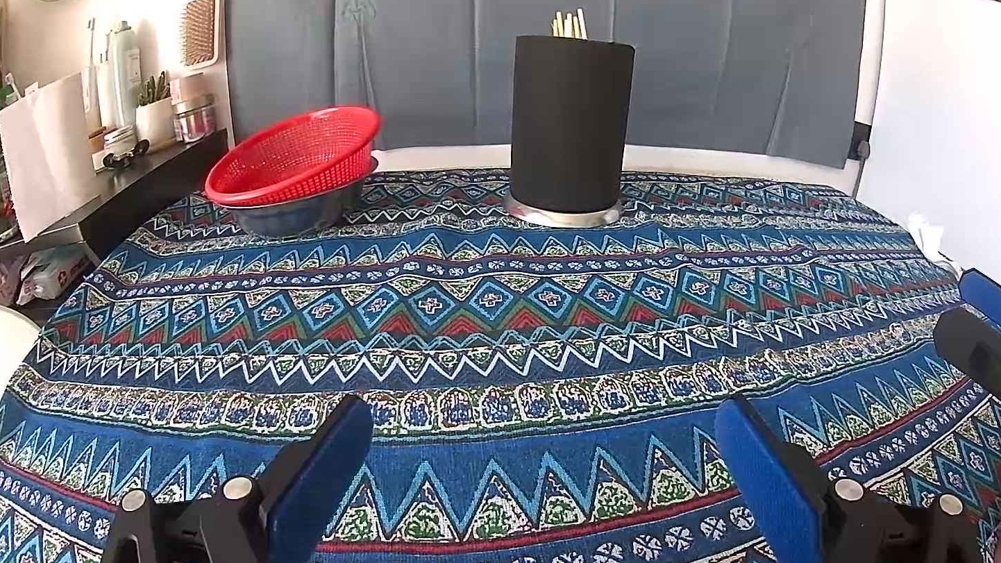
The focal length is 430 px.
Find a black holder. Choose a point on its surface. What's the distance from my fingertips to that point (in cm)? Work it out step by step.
Where the fingertips would meet: at (540, 390), depth: about 13.1 cm
Black holder: at (573, 127), depth: about 34.0 cm
Forward = object depth - fingertip depth = 34.0 - 13.1 = 20.9 cm
Right of the fingertips: about 2.6 cm
Down from the fingertips: about -16.1 cm
Total distance = sqrt(forward^2 + right^2 + down^2) = sqrt(20.9^2 + 2.6^2 + (-16.1)^2) = 26.5 cm
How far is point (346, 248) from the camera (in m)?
0.317
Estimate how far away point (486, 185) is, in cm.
46.4
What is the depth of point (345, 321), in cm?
23.7
